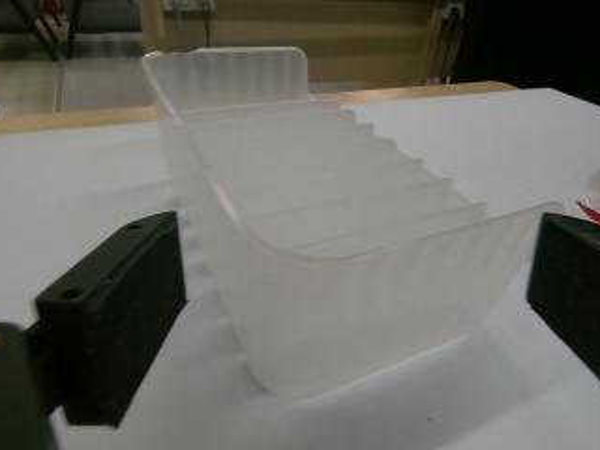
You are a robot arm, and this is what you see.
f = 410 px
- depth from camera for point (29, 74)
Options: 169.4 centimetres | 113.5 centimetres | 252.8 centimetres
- 252.8 centimetres
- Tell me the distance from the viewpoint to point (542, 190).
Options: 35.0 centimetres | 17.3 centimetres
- 35.0 centimetres
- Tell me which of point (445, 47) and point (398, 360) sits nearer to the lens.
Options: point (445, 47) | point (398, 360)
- point (398, 360)
